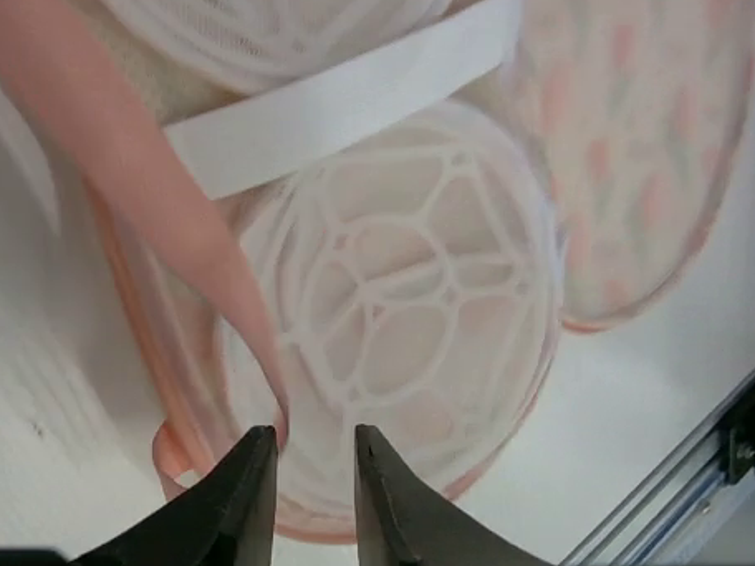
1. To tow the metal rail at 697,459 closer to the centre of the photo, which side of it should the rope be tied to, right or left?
left
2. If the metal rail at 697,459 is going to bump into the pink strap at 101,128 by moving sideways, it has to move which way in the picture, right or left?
left
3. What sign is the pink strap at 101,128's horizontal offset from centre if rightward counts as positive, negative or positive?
negative
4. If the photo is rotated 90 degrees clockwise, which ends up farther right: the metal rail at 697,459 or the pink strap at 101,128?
the pink strap
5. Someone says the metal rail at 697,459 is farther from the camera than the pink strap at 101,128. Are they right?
yes
